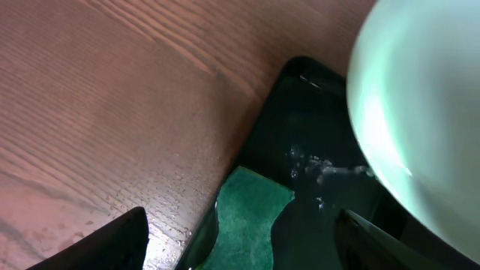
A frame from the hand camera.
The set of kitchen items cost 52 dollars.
**Robot, how far are your fingertips from the small rectangular black tray @ (300, 98), in cm? Tell me briefly.**
Around 21.5 cm to the small rectangular black tray @ (300, 98).

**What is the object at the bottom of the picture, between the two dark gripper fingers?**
It is a green piece of something that looks like a sponge.

**What's the distance between the gripper's fingertips and the green sponge @ (247, 218), in cm? Tell me briefly.**
About 14.6 cm.

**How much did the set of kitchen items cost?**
52 dollars

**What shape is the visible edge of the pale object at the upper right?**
Its visible edge is smoothly curved.

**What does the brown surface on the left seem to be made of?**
Wood, or something wood-like

